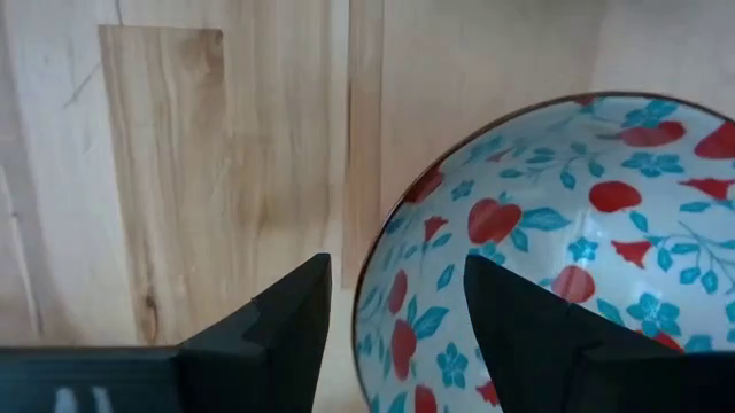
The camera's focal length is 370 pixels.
Which way must you shift to be aligned with the floral bowl at (564,252): left or right? -> Confirmed: right.
How deep is the floral bowl at (564,252) relative to the fingertips, in the gripper's pointing direction (cm)? -> Around 4.0 centimeters to go.
